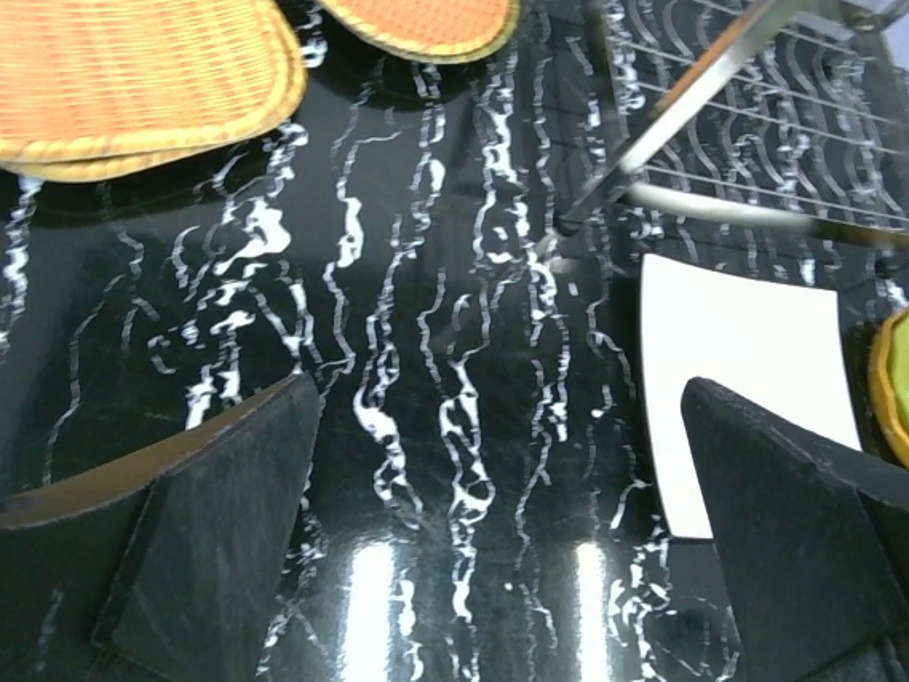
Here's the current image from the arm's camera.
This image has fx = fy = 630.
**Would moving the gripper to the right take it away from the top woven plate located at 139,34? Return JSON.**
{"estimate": true}

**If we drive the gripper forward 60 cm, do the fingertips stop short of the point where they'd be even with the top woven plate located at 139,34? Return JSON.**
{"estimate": false}

